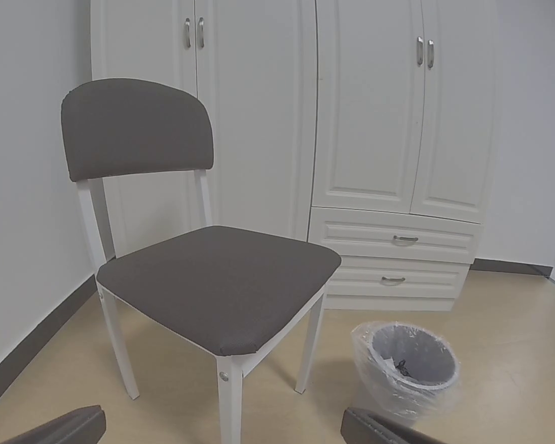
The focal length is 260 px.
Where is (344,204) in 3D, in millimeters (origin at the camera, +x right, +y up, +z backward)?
(248, 68, -994)

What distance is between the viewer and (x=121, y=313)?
3.047 feet

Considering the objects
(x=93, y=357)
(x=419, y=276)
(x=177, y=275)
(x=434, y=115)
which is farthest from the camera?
(x=419, y=276)

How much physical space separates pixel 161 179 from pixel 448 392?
105.5 centimetres

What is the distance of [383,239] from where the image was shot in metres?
1.033

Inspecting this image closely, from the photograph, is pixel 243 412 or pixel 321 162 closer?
pixel 243 412

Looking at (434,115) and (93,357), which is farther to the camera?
(434,115)

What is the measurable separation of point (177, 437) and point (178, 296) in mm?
441

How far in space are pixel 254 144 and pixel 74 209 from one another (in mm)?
836

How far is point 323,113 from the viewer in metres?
0.903

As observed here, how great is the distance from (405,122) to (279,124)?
1.497 feet

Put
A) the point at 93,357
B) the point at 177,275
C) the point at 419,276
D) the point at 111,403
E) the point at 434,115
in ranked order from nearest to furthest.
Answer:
the point at 177,275 < the point at 111,403 < the point at 93,357 < the point at 434,115 < the point at 419,276

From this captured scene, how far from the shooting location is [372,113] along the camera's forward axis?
91.4 centimetres

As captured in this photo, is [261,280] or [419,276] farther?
[419,276]

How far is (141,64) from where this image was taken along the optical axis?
797 mm

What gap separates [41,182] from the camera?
0.750m

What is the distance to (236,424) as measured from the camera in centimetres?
32.6

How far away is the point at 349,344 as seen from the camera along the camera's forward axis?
2.967ft

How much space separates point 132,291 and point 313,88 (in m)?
0.843

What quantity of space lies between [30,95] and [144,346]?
104.1 cm

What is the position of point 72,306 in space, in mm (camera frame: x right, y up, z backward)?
(-884, -336, -868)

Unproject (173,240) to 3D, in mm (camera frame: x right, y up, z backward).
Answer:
(-238, -37, -574)

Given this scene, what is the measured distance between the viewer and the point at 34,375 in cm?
51.4
